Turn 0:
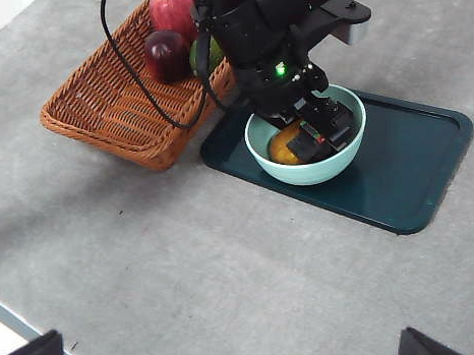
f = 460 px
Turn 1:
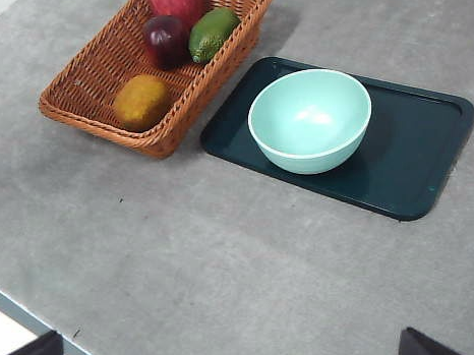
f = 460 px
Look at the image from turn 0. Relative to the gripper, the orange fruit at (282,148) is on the right.
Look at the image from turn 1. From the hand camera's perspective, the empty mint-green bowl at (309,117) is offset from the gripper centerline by 0.9 cm up.
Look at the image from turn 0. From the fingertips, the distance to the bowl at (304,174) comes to 34.0 cm.
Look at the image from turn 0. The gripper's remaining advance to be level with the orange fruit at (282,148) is 36.9 cm.
